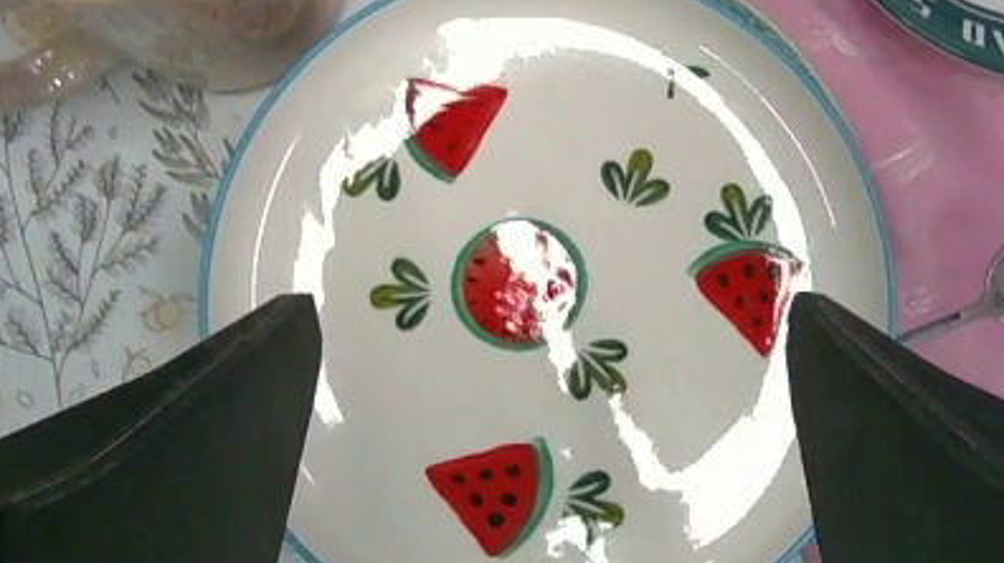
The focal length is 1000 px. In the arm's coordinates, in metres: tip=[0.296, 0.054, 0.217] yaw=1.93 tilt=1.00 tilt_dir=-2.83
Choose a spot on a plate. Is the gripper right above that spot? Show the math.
Plate: at (553, 181)
Where the gripper would land: (523, 321)
Error right in the image ≈ 0.009 m
Error up in the image ≈ 0.045 m
Image right, in the arm's axes = (cos(yaw), sin(yaw)) = (cos(1.93), sin(1.93)) = (-0.352, 0.936)
Image up, in the arm's axes = (-sin(yaw), cos(yaw)) = (-0.936, -0.352)
Move = error right * image right + error up * image up = 0.009 * (-0.352, 0.936) + 0.045 * (-0.936, -0.352) = (-0.045, -0.007) m
New position = tip + move = (0.296, 0.054) + (-0.045, -0.007) = (0.251, 0.047) m
Length of the move = sqrt((-0.045)^2 + (-0.007)^2) = 0.046 m
Lined up (within 0.02 m)? 0.046 >= 0.02, so no
